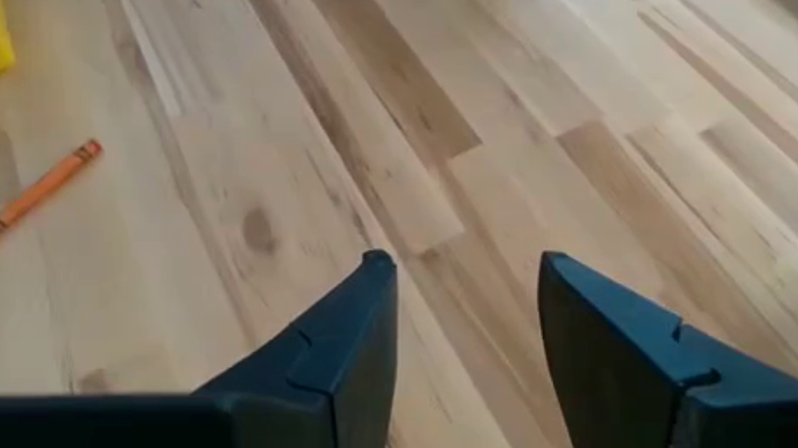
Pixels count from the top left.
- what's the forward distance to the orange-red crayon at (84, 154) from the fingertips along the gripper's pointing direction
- 0.242 m.
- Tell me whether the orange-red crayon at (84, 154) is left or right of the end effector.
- Left.
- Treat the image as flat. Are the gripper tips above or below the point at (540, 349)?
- Above.
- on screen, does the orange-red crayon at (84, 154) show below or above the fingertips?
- Above.
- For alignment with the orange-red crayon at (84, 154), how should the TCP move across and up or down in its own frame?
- Left: 0.226 m, then down: 0.055 m.
